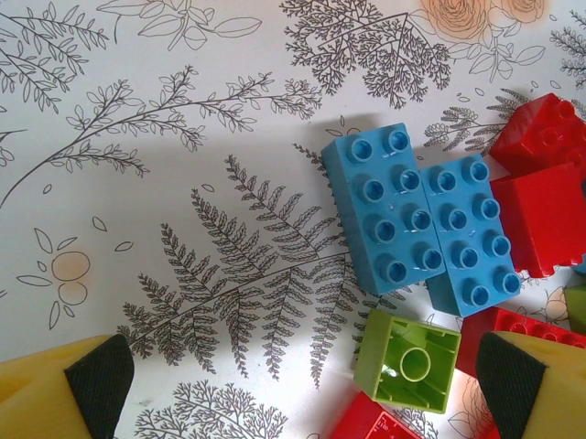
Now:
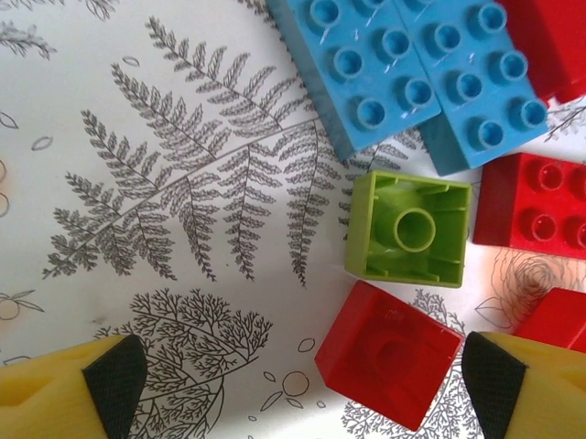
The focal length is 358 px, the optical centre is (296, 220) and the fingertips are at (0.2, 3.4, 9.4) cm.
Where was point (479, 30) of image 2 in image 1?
[480, 215]
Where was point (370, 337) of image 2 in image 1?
out of view
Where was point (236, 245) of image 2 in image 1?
[269, 349]
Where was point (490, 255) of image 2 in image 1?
[464, 377]
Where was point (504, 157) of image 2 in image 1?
[486, 309]
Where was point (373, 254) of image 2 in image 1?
[382, 382]
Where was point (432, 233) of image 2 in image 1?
[428, 368]
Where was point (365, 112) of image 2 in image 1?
[392, 270]
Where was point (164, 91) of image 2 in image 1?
[230, 216]
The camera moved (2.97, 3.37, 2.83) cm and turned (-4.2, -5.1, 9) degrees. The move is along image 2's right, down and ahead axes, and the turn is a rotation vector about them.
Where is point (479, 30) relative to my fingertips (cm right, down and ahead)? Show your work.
Match in image 1: (480, 215)
Lens distortion: small
With the camera's turn undone = (480, 215) rotated by (4.2, 5.1, -9) degrees = (518, 155)
Parallax in y = 155 - 30 = 125 px
Pixels from centre = 155 - 220 = -65 px
Depth = (focal length · move down - pixels from centre · move ahead) / parallax = (358 · 3.37 - (-65) · 2.83) / 125 = (1206.46 - (-183.95)) / 125 = 1390.41 / 125 = 11.1 cm
Right of the camera ≈ 5.8 cm
Down from the camera ≈ -6.0 cm
From the fingertips = (right, down, depth) - fingertips = (5.8, -6.0, 11.1) - (0.2, 3.4, 9.4) = (5.6, -9.4, 1.7) cm
Between the fingers? no
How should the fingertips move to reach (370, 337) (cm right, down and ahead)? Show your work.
Match in image 1: out of view, so can't triangulate
Depth by eye ≈ 10.4 cm
Right of the camera = (x - centre x) · depth / focal length = (370 - 296) · 10.4 / 358 = 2.1 cm
Down from the camera = (y - centre y) · depth / focal length = (337 - 220) · 10.4 / 358 = 3.4 cm
From the fingertips = (right, down, depth) - fingertips = (2.1, 3.4, 10.4) - (0.2, 3.4, 9.4) = (1.9, 0.0, 1.0) cm
Between the fingers? maybe
